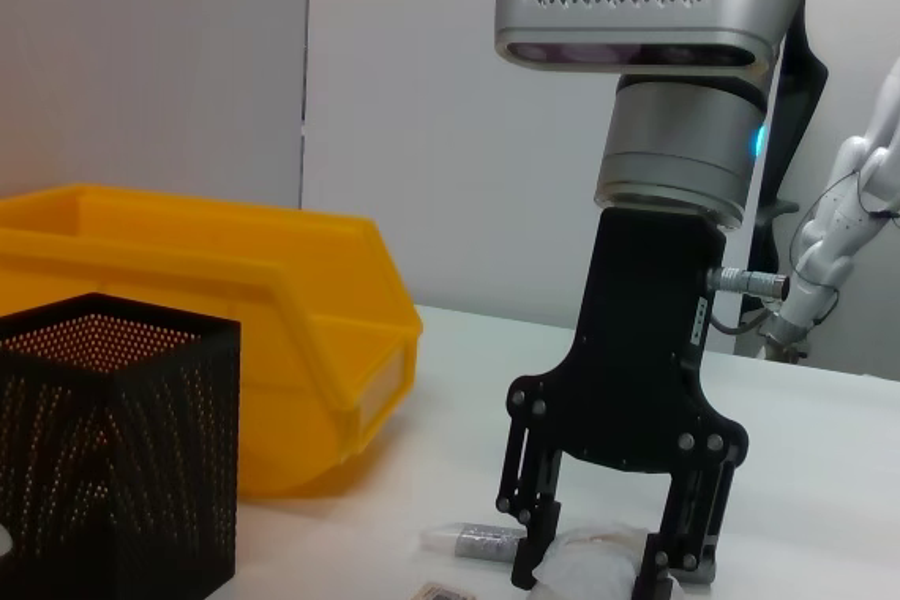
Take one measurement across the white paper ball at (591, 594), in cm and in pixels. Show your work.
Physical span ≈ 3.7 cm
Endpoints: (529, 594), (630, 595)
Span in pixels = √((630 − 529)² + (595 − 594)²) = 101 px
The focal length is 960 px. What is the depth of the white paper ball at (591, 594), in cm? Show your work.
Distance = focal length × physical span ÷ span in pixels = 960 × 3.7 ÷ 101 = 35.2 cm
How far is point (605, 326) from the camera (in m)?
0.338
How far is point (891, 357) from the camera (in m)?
2.681
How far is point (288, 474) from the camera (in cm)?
46.0
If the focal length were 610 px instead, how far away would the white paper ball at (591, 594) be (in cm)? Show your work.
Distance = focal length × physical span ÷ span in pixels = 610 × 3.7 ÷ 101 = 22.3 cm
